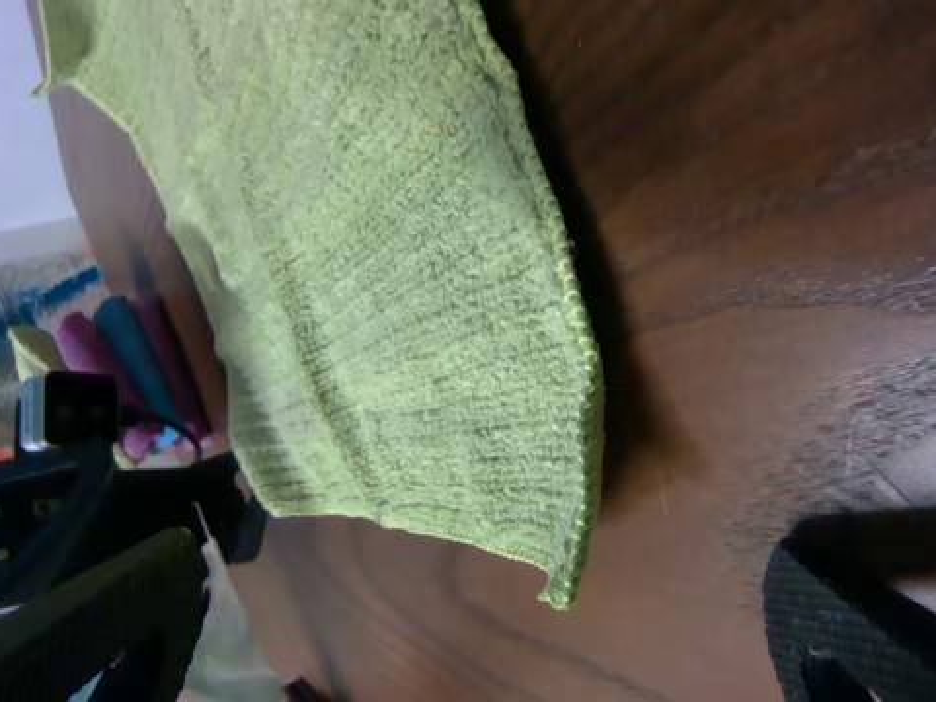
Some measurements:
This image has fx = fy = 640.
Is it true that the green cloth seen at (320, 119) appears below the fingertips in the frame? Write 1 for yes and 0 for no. 0.
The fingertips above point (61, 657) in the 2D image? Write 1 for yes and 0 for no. 1.
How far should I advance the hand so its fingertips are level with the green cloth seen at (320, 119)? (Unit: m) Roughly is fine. Estimated 0.10 m.
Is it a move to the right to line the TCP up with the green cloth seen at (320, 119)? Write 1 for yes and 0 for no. 0
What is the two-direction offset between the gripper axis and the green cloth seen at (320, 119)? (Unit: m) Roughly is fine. Shift 0.04 m left and 0.06 m up.
